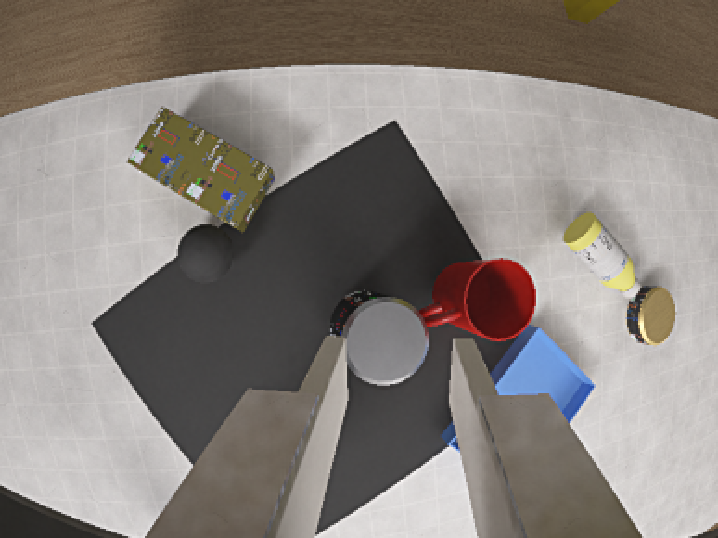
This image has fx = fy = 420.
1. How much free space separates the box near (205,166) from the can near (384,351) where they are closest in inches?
About 5 inches.
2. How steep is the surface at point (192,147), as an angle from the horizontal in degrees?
About 0°.
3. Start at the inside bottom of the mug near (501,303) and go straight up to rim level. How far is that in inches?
About 4 inches.
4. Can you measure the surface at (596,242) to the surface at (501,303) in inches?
About 6 inches.
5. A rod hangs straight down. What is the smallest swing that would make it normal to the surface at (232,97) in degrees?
About 0°.
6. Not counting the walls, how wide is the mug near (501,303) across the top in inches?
About 3 inches.
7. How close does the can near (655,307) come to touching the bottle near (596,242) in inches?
About 1 inch.
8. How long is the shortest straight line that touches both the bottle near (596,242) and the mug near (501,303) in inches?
About 4 inches.
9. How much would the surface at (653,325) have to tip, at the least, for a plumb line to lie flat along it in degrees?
About 89°.
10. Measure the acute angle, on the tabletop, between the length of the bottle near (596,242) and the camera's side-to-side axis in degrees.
About 39°.
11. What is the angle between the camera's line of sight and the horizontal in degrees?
About 81°.
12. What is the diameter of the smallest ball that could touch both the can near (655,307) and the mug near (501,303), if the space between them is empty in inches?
About 9 inches.
